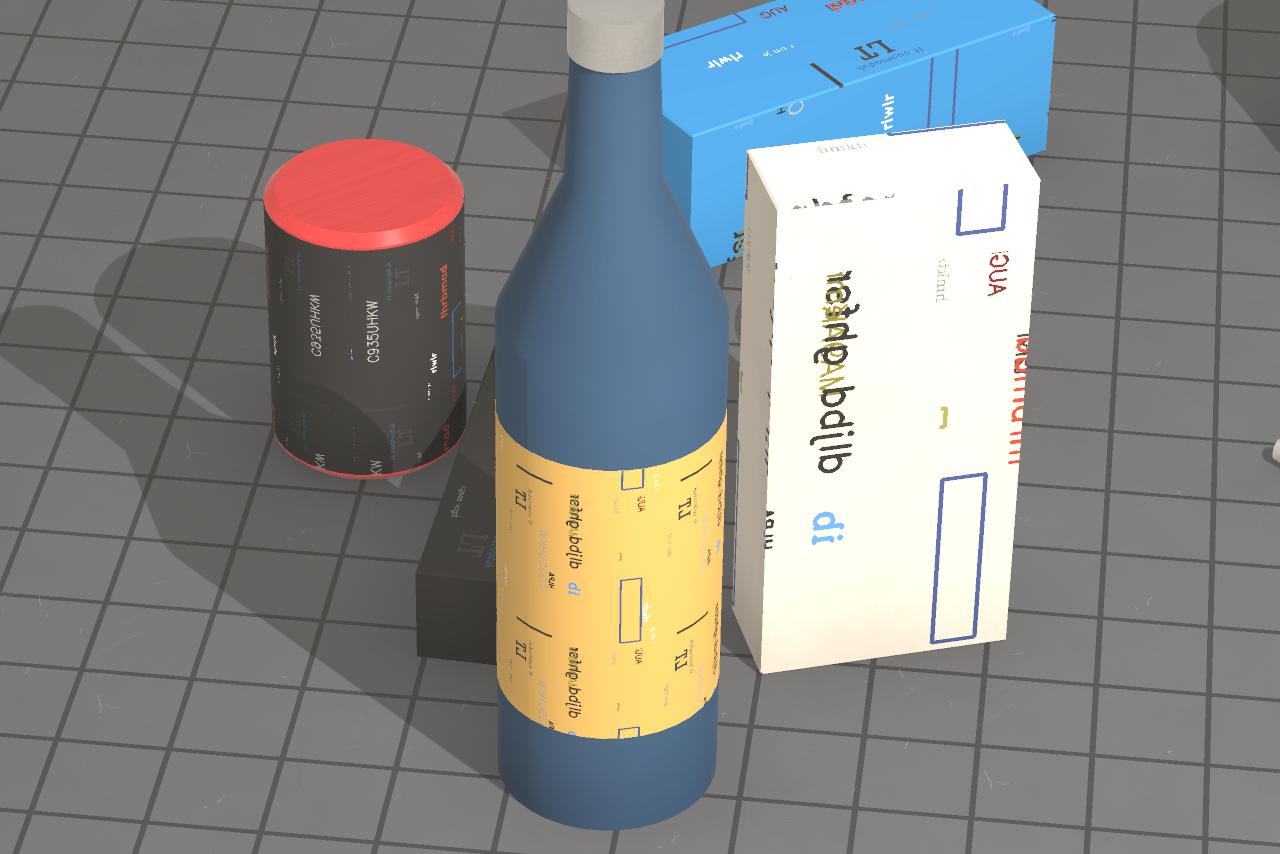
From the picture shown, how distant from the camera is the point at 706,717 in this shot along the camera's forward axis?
152.9 centimetres

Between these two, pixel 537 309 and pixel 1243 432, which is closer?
pixel 537 309

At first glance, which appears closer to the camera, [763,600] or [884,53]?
[763,600]

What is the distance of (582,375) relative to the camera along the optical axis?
56.12 inches

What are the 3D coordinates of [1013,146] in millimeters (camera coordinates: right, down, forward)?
(126, -95, 1525)

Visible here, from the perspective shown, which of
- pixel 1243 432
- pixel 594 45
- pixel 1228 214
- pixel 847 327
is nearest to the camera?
pixel 594 45

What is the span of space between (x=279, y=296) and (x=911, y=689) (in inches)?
10.95

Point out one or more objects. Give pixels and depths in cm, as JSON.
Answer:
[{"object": "bottle", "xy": [610, 462], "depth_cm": 144.3}, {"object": "can", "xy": [366, 307], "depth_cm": 164.8}]

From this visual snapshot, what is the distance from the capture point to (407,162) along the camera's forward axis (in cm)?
167.5

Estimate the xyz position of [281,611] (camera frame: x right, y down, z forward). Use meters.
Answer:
(-0.130, 0.067, 1.629)

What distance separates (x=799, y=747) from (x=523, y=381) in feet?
0.665

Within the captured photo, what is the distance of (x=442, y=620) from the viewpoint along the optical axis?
5.238 ft

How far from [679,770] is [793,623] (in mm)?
90

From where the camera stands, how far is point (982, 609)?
63.37 inches

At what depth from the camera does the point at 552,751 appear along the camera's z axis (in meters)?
1.517

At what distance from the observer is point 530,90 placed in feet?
6.349

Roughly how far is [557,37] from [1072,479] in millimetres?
385

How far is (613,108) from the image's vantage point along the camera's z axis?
1395 mm
